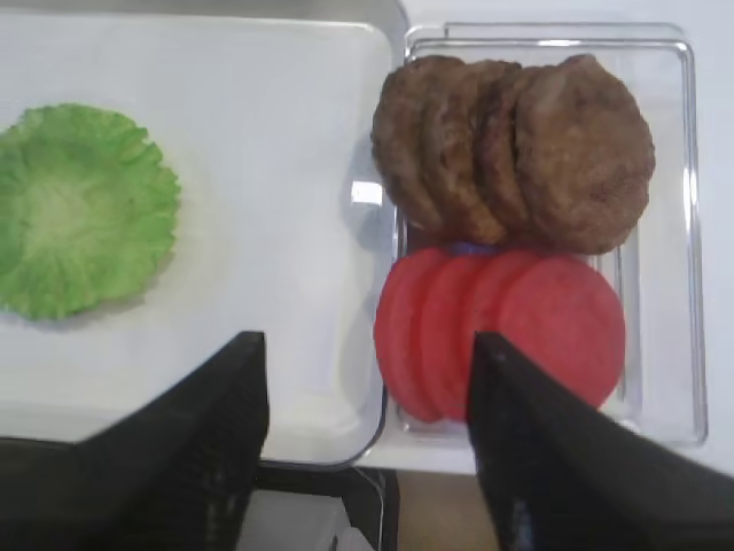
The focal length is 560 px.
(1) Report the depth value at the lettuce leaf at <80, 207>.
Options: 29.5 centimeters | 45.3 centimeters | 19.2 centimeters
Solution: 29.5 centimeters
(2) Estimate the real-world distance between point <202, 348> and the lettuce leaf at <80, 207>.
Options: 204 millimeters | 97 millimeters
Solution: 97 millimeters
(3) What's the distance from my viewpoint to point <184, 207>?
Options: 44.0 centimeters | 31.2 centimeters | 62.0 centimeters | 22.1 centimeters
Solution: 31.2 centimeters
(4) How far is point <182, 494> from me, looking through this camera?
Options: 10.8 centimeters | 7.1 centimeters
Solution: 7.1 centimeters
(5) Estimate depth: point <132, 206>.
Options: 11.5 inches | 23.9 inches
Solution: 11.5 inches
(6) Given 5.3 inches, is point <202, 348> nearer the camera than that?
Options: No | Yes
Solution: No
